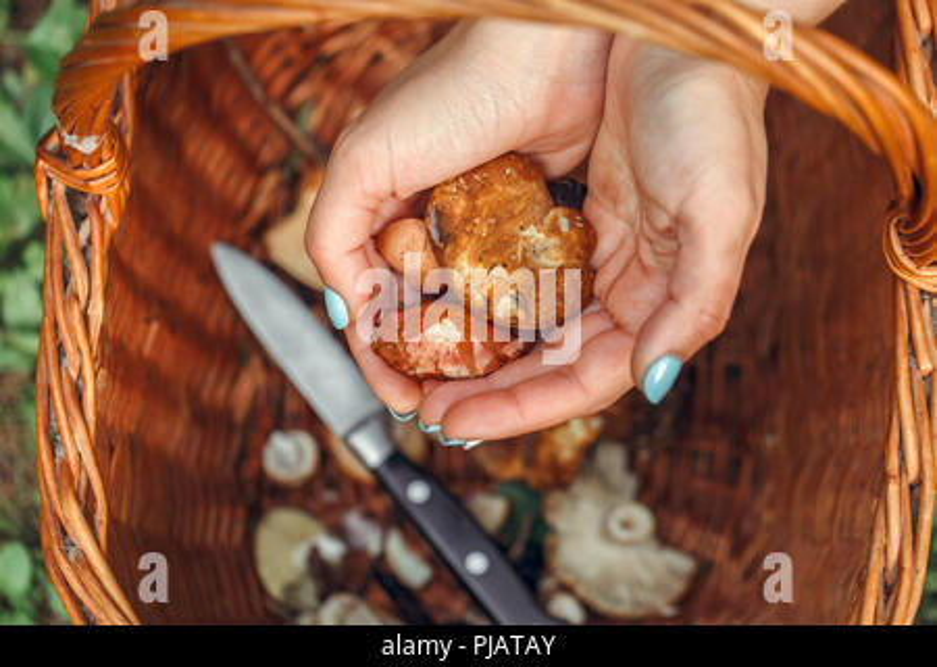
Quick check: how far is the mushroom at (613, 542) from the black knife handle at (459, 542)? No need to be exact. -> 65 millimetres
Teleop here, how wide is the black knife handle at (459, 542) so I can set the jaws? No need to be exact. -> 19 millimetres
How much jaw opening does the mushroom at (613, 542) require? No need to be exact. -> 62 millimetres
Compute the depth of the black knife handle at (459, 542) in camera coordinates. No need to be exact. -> 404 millimetres
